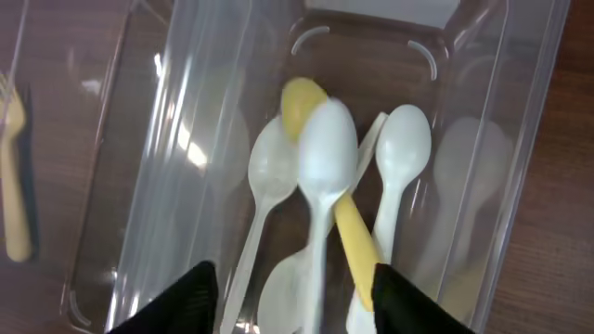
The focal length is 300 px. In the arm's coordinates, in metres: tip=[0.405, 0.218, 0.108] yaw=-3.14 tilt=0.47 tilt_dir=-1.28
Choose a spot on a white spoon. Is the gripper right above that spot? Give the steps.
White spoon: at (403, 149)
Going straight down, the gripper lands at: (319, 219)
Error right in the picture: about 0.054 m
Error up in the picture: about 0.048 m
Picture right, in the arm's axes = (cos(yaw), sin(yaw)) = (cos(-3.14), sin(-3.14)) = (-1.000, -0.002)
Picture up, in the arm's axes = (-sin(yaw), cos(yaw)) = (0.002, -1.000)
Move = error right * picture right + error up * picture up = 0.054 * (-1.000, -0.002) + 0.048 * (0.002, -1.000) = (-0.054, -0.048) m
Target = tip + move = (0.405, 0.218) + (-0.054, -0.048) = (0.351, 0.170) m
Distance to move = sqrt((-0.054)^2 + (-0.048)^2) = 0.072 m
Lined up (within 0.02 m)? 0.072 >= 0.02, so no
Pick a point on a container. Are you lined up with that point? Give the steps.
Container: at (455, 57)
Going straight down, the gripper lands at: (319, 219)
Error right in the picture: about 0.090 m
Error up in the picture: about 0.110 m
Picture right, in the arm's axes = (cos(yaw), sin(yaw)) = (cos(-3.14), sin(-3.14)) = (-1.000, -0.002)
Picture up, in the arm's axes = (-sin(yaw), cos(yaw)) = (0.002, -1.000)
Move = error right * picture right + error up * picture up = 0.090 * (-1.000, -0.002) + 0.110 * (0.002, -1.000) = (-0.090, -0.110) m
Target = tip + move = (0.405, 0.218) + (-0.090, -0.110) = (0.315, 0.108) m
Distance to move = sqrt((-0.090)^2 + (-0.110)^2) = 0.142 m
Lined up (within 0.02 m)? 0.142 >= 0.02, so no
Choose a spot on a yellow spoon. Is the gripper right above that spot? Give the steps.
Yellow spoon: at (303, 96)
Going straight down, the gripper lands at: (319, 219)
Error right in the picture: about -0.007 m
Error up in the picture: about 0.078 m
Picture right, in the arm's axes = (cos(yaw), sin(yaw)) = (cos(-3.14), sin(-3.14)) = (-1.000, -0.002)
Picture up, in the arm's axes = (-sin(yaw), cos(yaw)) = (0.002, -1.000)
Move = error right * picture right + error up * picture up = -0.007 * (-1.000, -0.002) + 0.078 * (0.002, -1.000) = (0.007, -0.078) m
Target = tip + move = (0.405, 0.218) + (0.007, -0.078) = (0.412, 0.140) m
Distance to move = sqrt(0.007^2 + (-0.078)^2) = 0.078 m
Lined up (within 0.02 m)? 0.078 >= 0.02, so no
